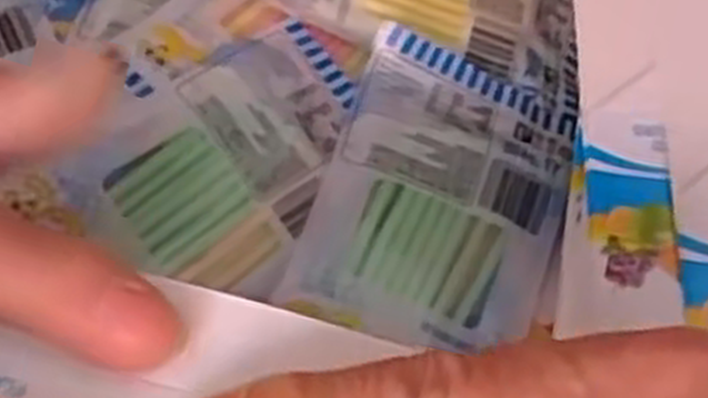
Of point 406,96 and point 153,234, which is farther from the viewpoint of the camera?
point 406,96

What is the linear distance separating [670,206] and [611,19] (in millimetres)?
52

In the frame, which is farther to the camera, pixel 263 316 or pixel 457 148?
pixel 457 148

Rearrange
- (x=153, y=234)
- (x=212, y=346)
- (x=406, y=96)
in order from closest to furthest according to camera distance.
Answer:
1. (x=212, y=346)
2. (x=153, y=234)
3. (x=406, y=96)

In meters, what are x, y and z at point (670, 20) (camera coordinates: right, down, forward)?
(0.077, -0.044, 0.273)

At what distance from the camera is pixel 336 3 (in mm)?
313

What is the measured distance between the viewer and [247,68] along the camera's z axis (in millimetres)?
299

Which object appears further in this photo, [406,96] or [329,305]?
[406,96]

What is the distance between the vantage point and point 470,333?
0.945 ft

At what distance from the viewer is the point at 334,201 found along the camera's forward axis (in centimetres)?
29.2

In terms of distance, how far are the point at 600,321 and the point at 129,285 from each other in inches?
4.10

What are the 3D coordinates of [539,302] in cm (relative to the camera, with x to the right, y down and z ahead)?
(4.9, 2.7, 29.5)

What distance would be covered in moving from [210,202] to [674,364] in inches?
5.65

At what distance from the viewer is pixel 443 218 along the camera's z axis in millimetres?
295

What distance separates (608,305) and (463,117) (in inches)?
3.19

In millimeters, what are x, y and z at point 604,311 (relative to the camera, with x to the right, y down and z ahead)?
(56, 25, 249)

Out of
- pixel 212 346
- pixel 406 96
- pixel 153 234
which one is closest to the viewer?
pixel 212 346

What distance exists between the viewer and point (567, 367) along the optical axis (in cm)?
18.2

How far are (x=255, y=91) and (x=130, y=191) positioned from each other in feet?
0.14

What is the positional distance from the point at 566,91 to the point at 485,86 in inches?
1.08

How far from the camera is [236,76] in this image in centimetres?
29.7

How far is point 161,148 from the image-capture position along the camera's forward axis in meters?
0.29

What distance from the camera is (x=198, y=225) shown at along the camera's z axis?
0.927 ft
